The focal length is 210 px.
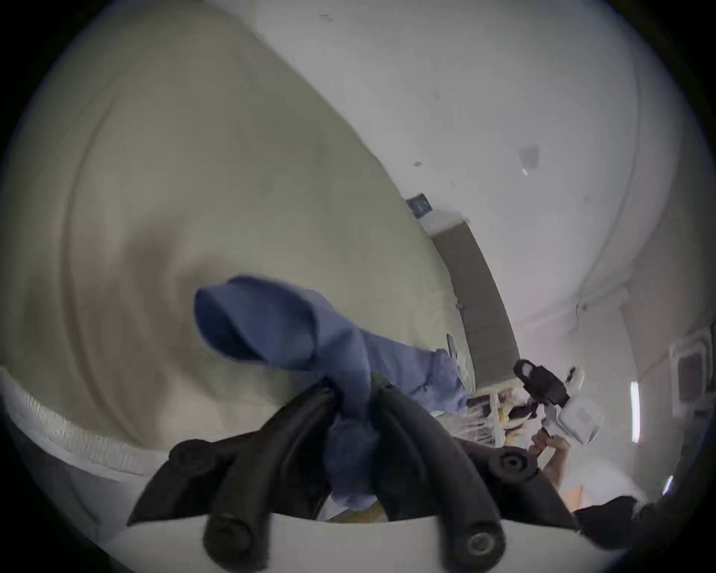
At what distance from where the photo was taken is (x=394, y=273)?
51.6cm

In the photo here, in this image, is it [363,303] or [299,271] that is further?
[363,303]

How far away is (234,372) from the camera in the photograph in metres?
0.137

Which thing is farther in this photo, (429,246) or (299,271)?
(429,246)

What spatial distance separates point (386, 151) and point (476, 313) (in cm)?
104.7

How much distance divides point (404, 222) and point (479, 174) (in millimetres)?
806

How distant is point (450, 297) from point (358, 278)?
89.6 cm

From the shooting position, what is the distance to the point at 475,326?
1064 mm

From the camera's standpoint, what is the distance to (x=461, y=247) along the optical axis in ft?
4.366

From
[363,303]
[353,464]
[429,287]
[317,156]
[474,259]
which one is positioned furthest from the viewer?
[474,259]

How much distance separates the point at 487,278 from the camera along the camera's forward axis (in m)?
1.143

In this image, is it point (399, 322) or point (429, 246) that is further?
point (429, 246)

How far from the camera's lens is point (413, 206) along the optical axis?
1.367 meters

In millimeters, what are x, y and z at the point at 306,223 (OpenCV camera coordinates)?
(-73, -90, 284)

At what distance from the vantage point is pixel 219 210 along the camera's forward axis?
0.171m

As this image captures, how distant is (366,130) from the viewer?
2.951ft

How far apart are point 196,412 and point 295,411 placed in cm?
10.0

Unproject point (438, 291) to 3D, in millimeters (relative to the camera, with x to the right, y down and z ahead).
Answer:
(375, 18, 947)

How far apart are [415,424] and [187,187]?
24.2 centimetres

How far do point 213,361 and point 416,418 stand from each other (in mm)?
142

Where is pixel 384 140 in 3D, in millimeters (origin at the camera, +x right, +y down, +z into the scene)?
(139, -790, 955)

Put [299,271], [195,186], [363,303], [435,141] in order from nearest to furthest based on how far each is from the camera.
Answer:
[195,186] < [299,271] < [363,303] < [435,141]

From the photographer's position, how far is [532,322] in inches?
157.03
